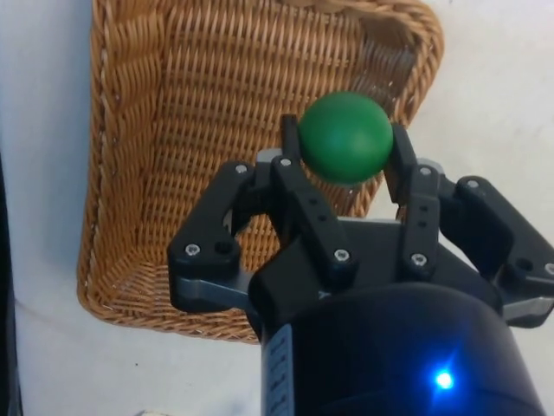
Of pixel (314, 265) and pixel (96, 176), pixel (96, 176) is lower.
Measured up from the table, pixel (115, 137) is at 5 cm.
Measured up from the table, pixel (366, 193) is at 7 cm.
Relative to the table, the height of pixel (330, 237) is 25 cm.
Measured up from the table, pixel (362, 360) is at 29 cm.
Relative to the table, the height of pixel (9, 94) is 0 cm.
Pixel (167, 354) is 0 cm above the table.
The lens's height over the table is 36 cm.
